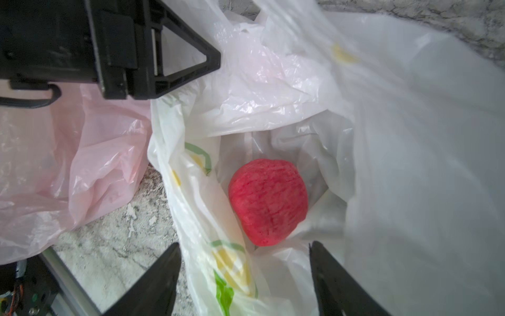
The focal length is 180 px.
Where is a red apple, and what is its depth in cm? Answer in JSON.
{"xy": [269, 202], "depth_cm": 14.8}
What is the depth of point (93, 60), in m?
0.119
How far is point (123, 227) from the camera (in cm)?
27.0
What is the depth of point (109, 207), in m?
0.260
